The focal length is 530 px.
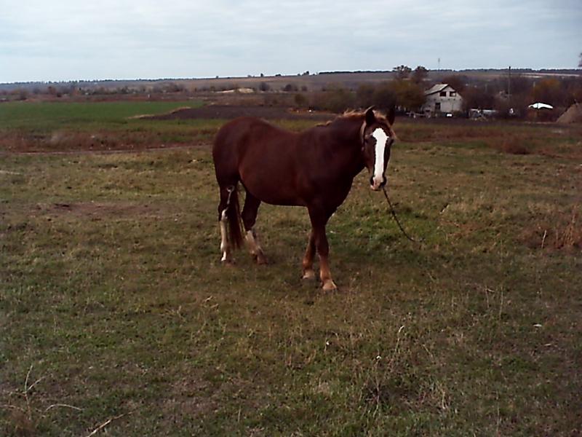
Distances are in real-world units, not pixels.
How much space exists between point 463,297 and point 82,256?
478cm

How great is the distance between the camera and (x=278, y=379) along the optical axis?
154 inches

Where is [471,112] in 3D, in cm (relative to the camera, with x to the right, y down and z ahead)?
(1577, -924, 4603)

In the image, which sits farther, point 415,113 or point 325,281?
point 415,113

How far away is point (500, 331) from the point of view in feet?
15.6

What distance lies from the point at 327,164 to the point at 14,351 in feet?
11.6

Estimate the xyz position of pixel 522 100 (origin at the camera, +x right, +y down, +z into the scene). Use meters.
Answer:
(19.27, -9.83, 43.88)

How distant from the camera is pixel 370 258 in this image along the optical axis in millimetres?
7016

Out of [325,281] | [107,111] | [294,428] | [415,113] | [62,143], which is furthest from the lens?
[107,111]

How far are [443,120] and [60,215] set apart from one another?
34126 millimetres

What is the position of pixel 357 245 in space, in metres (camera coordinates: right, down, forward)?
(0.96, 0.39, 7.57)

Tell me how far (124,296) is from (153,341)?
118cm

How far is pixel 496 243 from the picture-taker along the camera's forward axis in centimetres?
741

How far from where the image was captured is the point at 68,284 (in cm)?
586

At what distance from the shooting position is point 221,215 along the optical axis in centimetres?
710

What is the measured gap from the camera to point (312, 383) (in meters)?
3.82

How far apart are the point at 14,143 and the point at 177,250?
1834 cm

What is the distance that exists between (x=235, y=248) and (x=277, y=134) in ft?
5.59

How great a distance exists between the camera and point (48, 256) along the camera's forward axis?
6.84 meters

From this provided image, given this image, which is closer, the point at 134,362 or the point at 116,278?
the point at 134,362

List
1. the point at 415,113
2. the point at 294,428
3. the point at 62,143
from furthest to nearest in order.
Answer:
1. the point at 415,113
2. the point at 62,143
3. the point at 294,428

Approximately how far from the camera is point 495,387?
3807 mm

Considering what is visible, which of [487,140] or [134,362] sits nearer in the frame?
[134,362]
